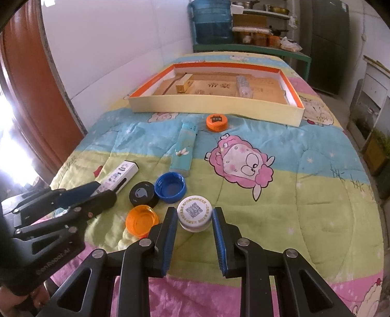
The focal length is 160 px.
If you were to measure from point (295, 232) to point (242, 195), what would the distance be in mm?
64

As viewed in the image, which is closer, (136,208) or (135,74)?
(136,208)

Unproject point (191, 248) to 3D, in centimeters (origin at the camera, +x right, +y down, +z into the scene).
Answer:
(-0.3, 7.4, 11.8)

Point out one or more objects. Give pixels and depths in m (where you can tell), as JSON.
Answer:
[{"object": "small brown box", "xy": [184, 83], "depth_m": 0.303}, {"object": "teal box", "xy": [184, 150], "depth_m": 0.183}, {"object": "orange lid", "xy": [217, 122], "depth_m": 0.212}, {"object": "QR code", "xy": [195, 210], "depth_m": 0.124}, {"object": "clear packet", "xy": [244, 87]}]

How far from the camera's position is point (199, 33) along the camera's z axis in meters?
0.864

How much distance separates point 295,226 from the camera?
11.6 centimetres

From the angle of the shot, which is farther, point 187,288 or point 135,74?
point 135,74

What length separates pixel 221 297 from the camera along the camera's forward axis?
8.6 centimetres

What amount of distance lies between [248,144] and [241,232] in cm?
11.1

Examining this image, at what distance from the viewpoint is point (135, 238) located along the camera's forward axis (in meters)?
0.128

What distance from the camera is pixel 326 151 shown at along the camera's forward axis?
0.172m

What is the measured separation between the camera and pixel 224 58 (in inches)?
21.60

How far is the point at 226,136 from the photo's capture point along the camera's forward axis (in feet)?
0.677

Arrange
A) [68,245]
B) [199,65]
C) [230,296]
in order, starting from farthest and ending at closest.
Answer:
[199,65], [230,296], [68,245]

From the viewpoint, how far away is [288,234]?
0.112 metres

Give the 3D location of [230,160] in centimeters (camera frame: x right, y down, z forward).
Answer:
(4.0, 0.2, 17.8)

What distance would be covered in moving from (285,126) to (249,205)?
0.147 meters

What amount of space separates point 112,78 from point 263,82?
14.55 inches
